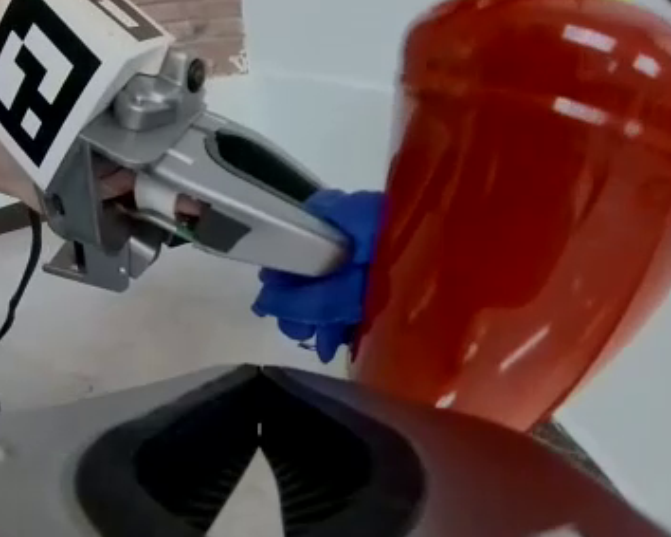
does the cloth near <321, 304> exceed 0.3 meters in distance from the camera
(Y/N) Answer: N
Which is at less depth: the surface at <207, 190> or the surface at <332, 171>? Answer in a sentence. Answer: Of the surface at <332, 171> and the surface at <207, 190>, the one nearer the lens is the surface at <207, 190>.
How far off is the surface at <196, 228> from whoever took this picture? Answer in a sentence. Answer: Relative to the camera, the surface at <196, 228> sits at a depth of 0.118 meters.
